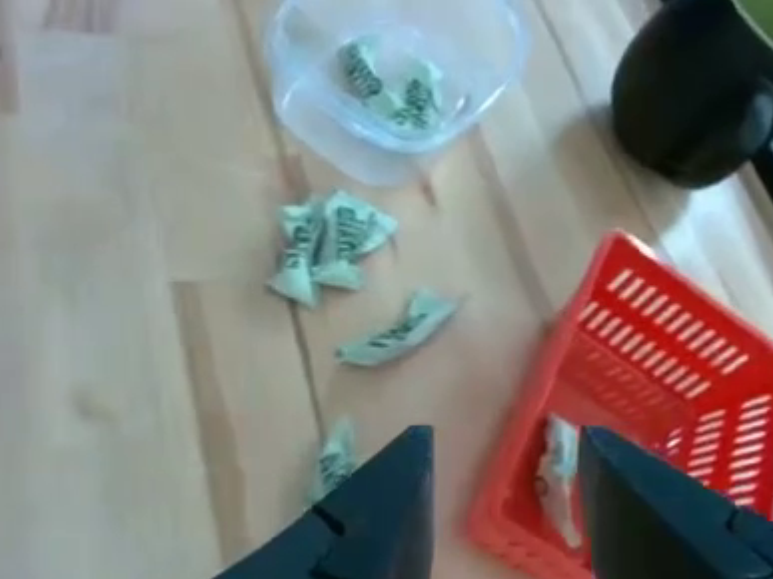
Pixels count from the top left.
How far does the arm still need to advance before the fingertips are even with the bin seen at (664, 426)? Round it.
20 centimetres
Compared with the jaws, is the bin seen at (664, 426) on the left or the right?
Right
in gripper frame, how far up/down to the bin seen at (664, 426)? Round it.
Down: 10 centimetres
